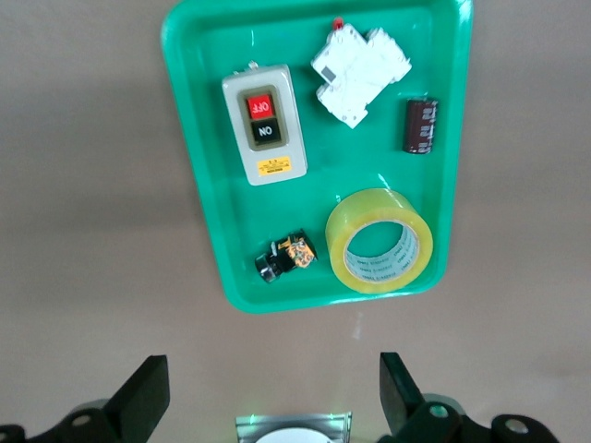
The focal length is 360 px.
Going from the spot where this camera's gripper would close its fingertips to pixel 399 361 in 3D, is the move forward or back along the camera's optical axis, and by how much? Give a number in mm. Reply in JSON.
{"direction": "back", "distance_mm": 26}

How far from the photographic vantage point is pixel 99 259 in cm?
42.2

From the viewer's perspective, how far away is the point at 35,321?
0.461m

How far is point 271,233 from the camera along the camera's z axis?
1.368 ft

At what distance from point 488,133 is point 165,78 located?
0.328 metres

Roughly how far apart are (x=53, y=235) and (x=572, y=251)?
62.9cm

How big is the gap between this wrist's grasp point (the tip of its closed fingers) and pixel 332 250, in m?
0.224

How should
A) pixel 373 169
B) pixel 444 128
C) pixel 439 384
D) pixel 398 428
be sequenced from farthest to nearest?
pixel 439 384 > pixel 373 169 > pixel 444 128 > pixel 398 428

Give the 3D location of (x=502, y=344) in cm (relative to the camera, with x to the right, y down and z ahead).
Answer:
(30.4, 17.7, 52.7)

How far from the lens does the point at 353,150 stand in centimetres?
37.5

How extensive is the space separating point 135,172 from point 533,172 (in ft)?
1.421

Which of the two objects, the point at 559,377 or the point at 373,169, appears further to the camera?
the point at 559,377

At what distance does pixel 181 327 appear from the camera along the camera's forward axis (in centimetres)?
47.9

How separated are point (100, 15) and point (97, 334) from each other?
0.384 meters

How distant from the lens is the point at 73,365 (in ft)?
1.650

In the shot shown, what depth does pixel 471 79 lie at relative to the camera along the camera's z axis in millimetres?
345

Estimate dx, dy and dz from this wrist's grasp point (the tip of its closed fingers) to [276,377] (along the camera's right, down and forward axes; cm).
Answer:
(-2.3, 16.5, 37.1)

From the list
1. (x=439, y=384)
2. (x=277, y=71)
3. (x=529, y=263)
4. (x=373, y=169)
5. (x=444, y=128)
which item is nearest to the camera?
(x=277, y=71)

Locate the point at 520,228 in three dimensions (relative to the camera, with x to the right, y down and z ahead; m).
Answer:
(0.269, 0.003, 0.431)

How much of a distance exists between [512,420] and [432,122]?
299 millimetres

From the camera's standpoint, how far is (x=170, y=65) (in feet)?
1.001

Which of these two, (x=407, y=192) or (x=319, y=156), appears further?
(x=407, y=192)

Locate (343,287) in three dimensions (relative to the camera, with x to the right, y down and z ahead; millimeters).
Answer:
(55, 77, 445)

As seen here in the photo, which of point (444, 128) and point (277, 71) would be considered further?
point (444, 128)

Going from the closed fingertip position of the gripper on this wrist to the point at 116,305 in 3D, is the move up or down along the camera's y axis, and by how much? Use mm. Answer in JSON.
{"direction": "down", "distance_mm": 40}

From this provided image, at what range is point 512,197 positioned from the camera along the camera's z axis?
41.1cm

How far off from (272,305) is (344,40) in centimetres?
30.0
